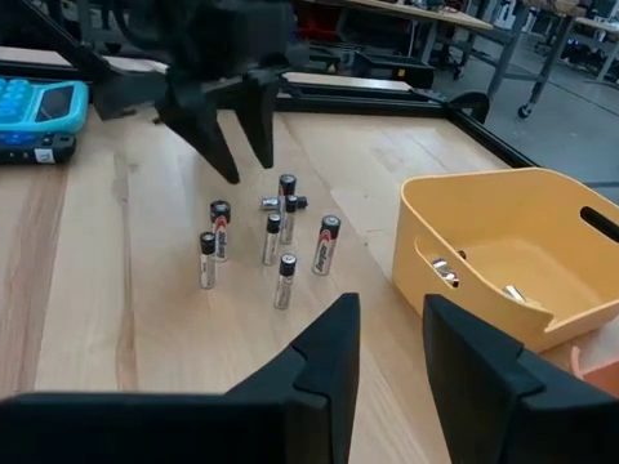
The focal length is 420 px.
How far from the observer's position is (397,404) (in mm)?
246

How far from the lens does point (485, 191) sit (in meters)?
0.35

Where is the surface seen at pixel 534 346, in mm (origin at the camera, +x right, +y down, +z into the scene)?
(140, 71, 245)

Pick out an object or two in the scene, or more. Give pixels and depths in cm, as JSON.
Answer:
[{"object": "batteries", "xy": [272, 241], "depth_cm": 32.1}]

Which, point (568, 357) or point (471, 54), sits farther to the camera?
point (471, 54)

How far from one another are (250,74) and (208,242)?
0.517ft

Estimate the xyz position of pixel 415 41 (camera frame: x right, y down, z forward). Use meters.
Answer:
(0.814, -1.451, 3.109)

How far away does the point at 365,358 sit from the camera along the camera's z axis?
0.27m

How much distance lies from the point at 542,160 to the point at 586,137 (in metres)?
1.06

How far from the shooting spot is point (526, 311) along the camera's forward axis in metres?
0.22

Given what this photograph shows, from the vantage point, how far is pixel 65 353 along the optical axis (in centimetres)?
24.7

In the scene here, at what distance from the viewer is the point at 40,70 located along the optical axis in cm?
51.3

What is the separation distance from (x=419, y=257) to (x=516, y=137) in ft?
11.10

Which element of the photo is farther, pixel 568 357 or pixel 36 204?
pixel 36 204

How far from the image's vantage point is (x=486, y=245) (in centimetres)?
38.7

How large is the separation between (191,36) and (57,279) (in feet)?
0.63

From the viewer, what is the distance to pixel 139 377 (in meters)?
0.24

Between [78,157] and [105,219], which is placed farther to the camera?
[78,157]
